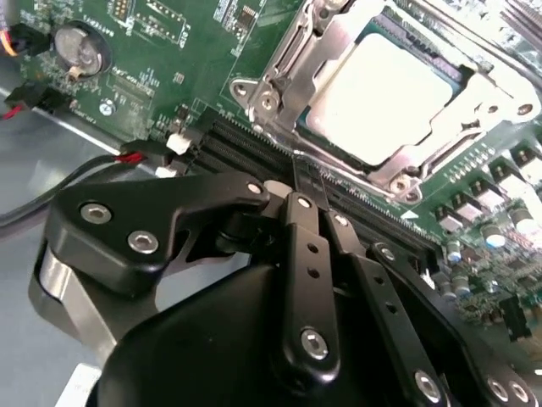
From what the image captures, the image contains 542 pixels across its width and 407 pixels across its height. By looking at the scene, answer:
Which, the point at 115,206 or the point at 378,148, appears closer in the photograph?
the point at 115,206

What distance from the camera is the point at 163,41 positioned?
13.5 cm

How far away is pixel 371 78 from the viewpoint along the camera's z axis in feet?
0.393

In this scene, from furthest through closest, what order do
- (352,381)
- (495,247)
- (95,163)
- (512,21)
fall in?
(495,247), (95,163), (512,21), (352,381)

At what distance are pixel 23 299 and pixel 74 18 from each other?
0.368ft

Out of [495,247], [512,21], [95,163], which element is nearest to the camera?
[512,21]

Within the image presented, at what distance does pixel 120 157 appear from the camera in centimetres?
14.5

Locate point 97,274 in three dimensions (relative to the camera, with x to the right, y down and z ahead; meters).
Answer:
(-0.036, 0.015, 0.069)

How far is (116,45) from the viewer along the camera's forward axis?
0.141m

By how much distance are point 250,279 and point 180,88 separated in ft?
0.333

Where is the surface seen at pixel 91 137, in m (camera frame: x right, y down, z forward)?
(-0.091, -0.033, 0.170)

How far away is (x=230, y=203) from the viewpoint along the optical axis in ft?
0.340

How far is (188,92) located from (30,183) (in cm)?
7.8

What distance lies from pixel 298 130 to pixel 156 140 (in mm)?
76

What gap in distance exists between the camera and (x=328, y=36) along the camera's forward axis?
0.115 m

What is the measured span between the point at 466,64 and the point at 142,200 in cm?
11.4

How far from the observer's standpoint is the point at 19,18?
14.1 cm

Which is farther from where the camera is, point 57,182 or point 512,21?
point 57,182

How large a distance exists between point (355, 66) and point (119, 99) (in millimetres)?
110

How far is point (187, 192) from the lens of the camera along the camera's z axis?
9.6 centimetres

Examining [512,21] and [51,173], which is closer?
[512,21]

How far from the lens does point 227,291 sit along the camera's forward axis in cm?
7.6

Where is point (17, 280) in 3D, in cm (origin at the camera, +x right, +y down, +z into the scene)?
(-9.1, 2.8, 12.0)
